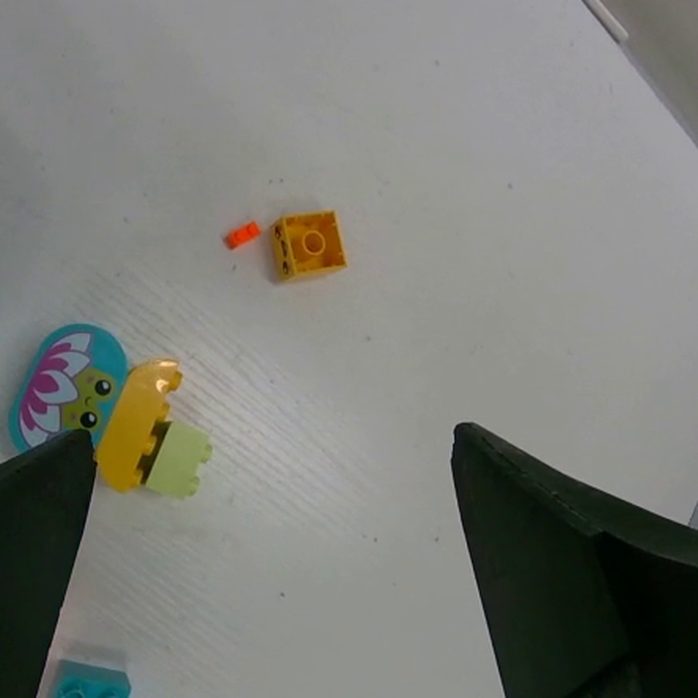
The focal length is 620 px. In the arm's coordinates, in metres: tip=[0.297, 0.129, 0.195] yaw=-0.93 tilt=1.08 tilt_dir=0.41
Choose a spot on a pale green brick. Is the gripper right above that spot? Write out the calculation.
Pale green brick: at (176, 458)
Spot straight below the gripper: (160, 451)
Error right in the picture ~ 0.008 m
Error up in the picture ~ -0.003 m
Picture right, in the arm's axes = (cos(yaw), sin(yaw)) = (cos(-0.93), sin(-0.93)) = (0.598, -0.802)
Picture up, in the arm's axes = (-sin(yaw), cos(yaw)) = (0.802, 0.598)
Move = error right * picture right + error up * picture up = 0.008 * (0.598, -0.802) + (-0.003) * (0.802, 0.598) = (0.002, -0.008) m
Target = tip + move = (0.297, 0.129) + (0.002, -0.008) = (0.299, 0.121) m
Length of the move = sqrt(0.002**2 + (-0.008)**2) = 0.008 m
Lined up (within 0.02 m)? 0.008 < 0.02, so yes
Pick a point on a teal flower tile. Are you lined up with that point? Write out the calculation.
Teal flower tile: at (62, 384)
Spot straight below the gripper: (160, 451)
Error right in the picture ~ -0.043 m
Error up in the picture ~ 0.028 m
Picture right, in the arm's axes = (cos(yaw), sin(yaw)) = (cos(-0.93), sin(-0.93)) = (0.598, -0.802)
Picture up, in the arm's axes = (-sin(yaw), cos(yaw)) = (0.802, 0.598)
Move = error right * picture right + error up * picture up = -0.043 * (0.598, -0.802) + 0.028 * (0.802, 0.598) = (-0.003, 0.051) m
Target = tip + move = (0.297, 0.129) + (-0.003, 0.051) = (0.294, 0.180) m
Length of the move = sqrt((-0.003)**2 + 0.051**2) = 0.051 m
Lined up (within 0.02 m)? 0.051 >= 0.02, so no
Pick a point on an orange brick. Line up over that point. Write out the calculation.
Orange brick: at (310, 242)
Spot straight below the gripper: (160, 451)
Error right in the picture ~ 0.080 m
Error up in the picture ~ 0.110 m
Picture right, in the arm's axes = (cos(yaw), sin(yaw)) = (cos(-0.93), sin(-0.93)) = (0.598, -0.802)
Picture up, in the arm's axes = (-sin(yaw), cos(yaw)) = (0.802, 0.598)
Move = error right * picture right + error up * picture up = 0.080 * (0.598, -0.802) + 0.110 * (0.802, 0.598) = (0.136, 0.002) m
Target = tip + move = (0.297, 0.129) + (0.136, 0.002) = (0.433, 0.131) m
Length of the move = sqrt(0.136**2 + 0.002**2) = 0.136 m
Lined up before moving (within 0.02 m)? 0.136 >= 0.02, so no
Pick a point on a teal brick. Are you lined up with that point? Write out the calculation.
Teal brick: at (90, 694)
Spot straight below the gripper: (160, 451)
Error right in the picture ~ -0.025 m
Error up in the picture ~ -0.104 m
Picture right, in the arm's axes = (cos(yaw), sin(yaw)) = (cos(-0.93), sin(-0.93)) = (0.598, -0.802)
Picture up, in the arm's axes = (-sin(yaw), cos(yaw)) = (0.802, 0.598)
Move = error right * picture right + error up * picture up = -0.025 * (0.598, -0.802) + (-0.104) * (0.802, 0.598) = (-0.098, -0.042) m
Target = tip + move = (0.297, 0.129) + (-0.098, -0.042) = (0.199, 0.087) m
Length of the move = sqrt((-0.098)**2 + (-0.042)**2) = 0.107 m
Lined up (within 0.02 m)? 0.107 >= 0.02, so no
